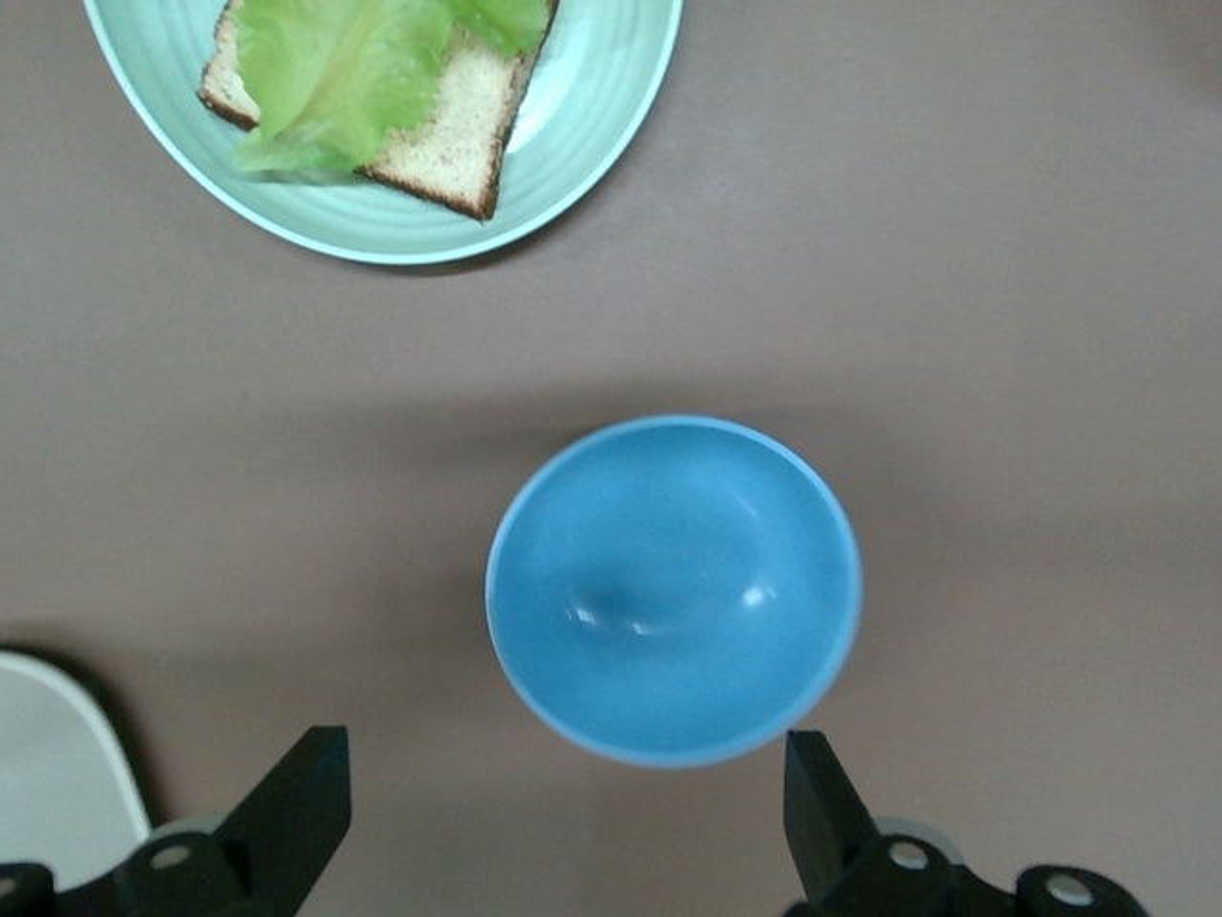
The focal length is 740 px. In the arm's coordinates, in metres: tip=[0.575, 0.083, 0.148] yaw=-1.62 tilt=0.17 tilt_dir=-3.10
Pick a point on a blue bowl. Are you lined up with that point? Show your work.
Blue bowl: pixel (676, 564)
Going straight down, the gripper lands at: (585, 540)
Error right in the image: about 0.038 m
Error up in the image: about -0.015 m
Image right, in the arm's axes = (cos(yaw), sin(yaw)) = (cos(-1.62), sin(-1.62)) = (-0.049, -0.999)
Image up, in the arm's axes = (-sin(yaw), cos(yaw)) = (0.999, -0.049)
Move = error right * image right + error up * image up = 0.038 * (-0.049, -0.999) + (-0.015) * (0.999, -0.049) = (-0.017, -0.037) m
Goal = tip + move = (0.575, 0.083) + (-0.017, -0.037) = (0.558, 0.046) m
Length of the move = sqrt((-0.017)^2 + (-0.037)^2) = 0.041 m
Lined up (within 0.02 m)? 0.041 >= 0.02, so no
